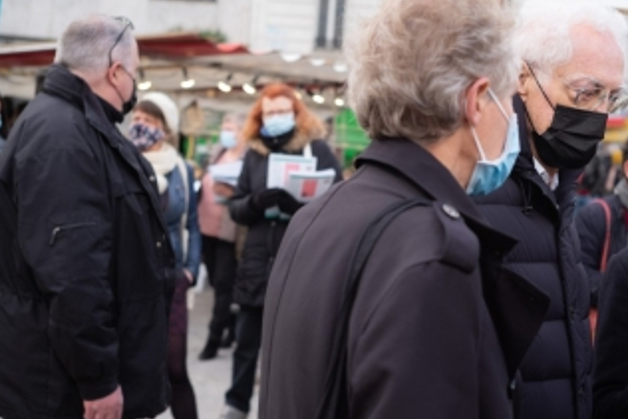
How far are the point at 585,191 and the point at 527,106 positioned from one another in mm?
9979

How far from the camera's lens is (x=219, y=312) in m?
8.78

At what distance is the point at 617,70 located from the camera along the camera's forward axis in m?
2.84

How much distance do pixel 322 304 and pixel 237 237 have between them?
6661mm

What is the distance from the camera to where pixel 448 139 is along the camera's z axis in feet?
6.39

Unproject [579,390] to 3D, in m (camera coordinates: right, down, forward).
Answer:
(0.61, 0.42, 2.47)

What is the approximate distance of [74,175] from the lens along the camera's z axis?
3.35 metres

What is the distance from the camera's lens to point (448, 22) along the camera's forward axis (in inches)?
74.3

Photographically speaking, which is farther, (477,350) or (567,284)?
(567,284)

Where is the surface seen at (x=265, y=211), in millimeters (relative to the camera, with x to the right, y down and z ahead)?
(-298, 13, 6718)

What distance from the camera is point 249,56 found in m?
13.1

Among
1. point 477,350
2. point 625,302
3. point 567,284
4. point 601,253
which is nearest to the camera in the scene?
point 477,350

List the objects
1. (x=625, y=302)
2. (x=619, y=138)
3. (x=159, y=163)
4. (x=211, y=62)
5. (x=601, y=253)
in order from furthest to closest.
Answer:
(x=619, y=138) > (x=211, y=62) > (x=159, y=163) > (x=601, y=253) > (x=625, y=302)

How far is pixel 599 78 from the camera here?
2790mm

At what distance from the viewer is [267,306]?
2.09 metres

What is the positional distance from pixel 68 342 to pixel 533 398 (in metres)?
1.53

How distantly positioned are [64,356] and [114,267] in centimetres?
34

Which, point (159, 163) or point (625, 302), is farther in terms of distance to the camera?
point (159, 163)

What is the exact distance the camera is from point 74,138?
339 cm

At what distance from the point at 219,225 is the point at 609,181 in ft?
27.2

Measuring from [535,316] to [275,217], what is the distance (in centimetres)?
490

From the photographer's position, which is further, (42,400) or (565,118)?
(42,400)

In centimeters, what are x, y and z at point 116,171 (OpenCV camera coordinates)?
(-63, -12, 351)
